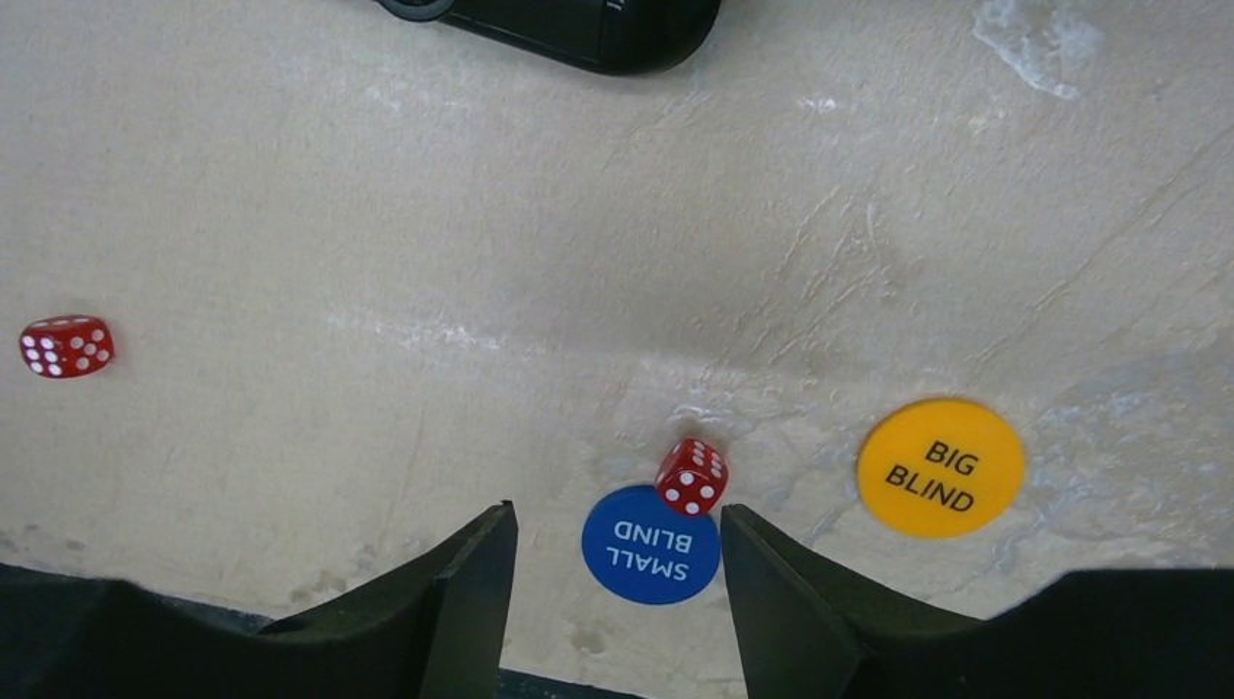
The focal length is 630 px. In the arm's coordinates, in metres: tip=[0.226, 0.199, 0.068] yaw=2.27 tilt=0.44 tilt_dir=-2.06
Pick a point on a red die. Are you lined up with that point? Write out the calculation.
Red die: pixel (66, 341)
Spot straight below the gripper: (651, 406)
Gap right in the image ≈ -0.197 m
Gap up in the image ≈ 0.019 m
Image right, in the arm's axes = (cos(yaw), sin(yaw)) = (cos(2.27), sin(2.27)) = (-0.644, 0.765)
Image up, in the arm's axes = (-sin(yaw), cos(yaw)) = (-0.765, -0.644)
Move = gap right × image right + gap up × image up = -0.197 × (-0.644, 0.765) + 0.019 × (-0.765, -0.644) = (0.112, -0.163) m
New position = tip + move = (0.226, 0.199) + (0.112, -0.163) = (0.338, 0.036) m
Length of the move = √(0.112² + (-0.163)²) = 0.198 m
Lined up (within 0.02 m)? 0.198 ≥ 0.02, so no
